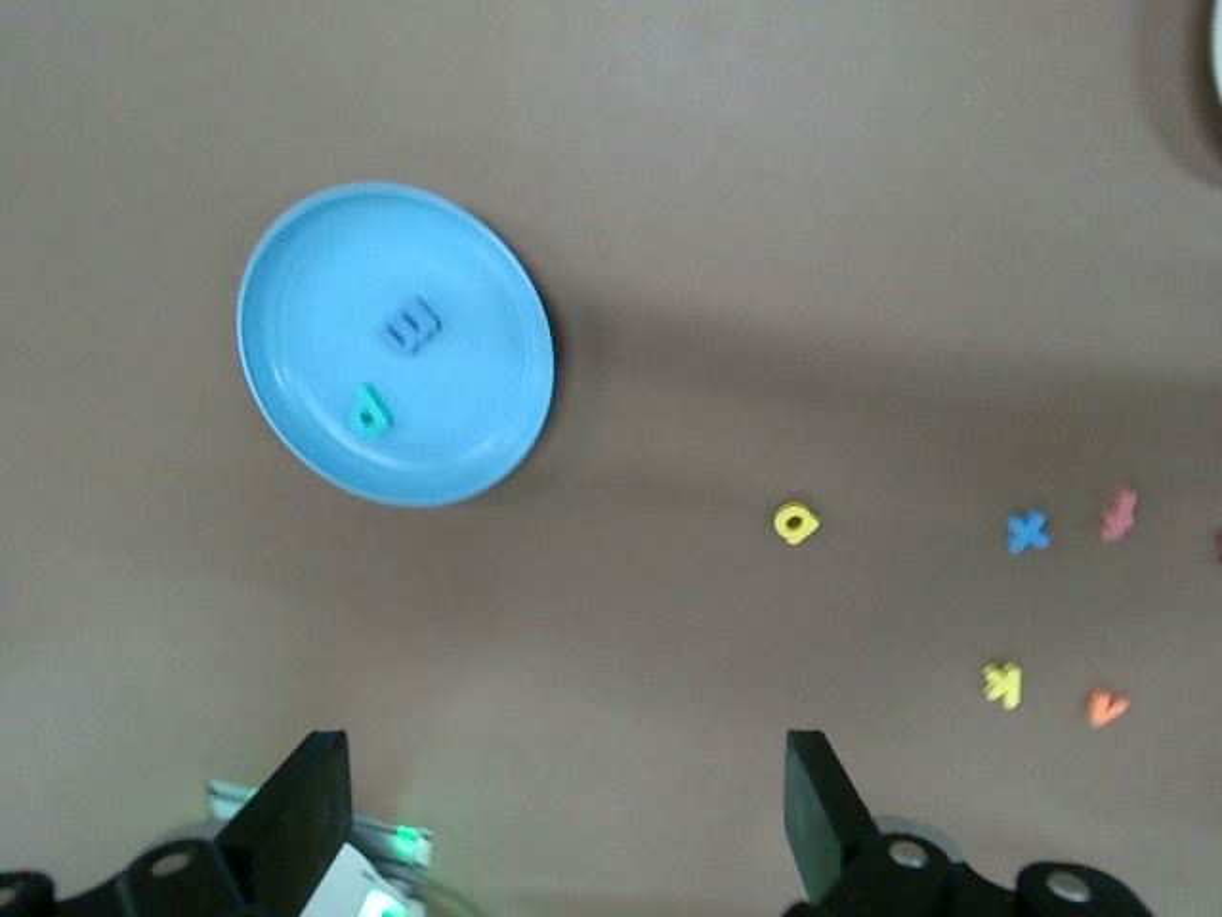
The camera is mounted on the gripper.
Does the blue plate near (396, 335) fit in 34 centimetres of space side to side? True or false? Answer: True.
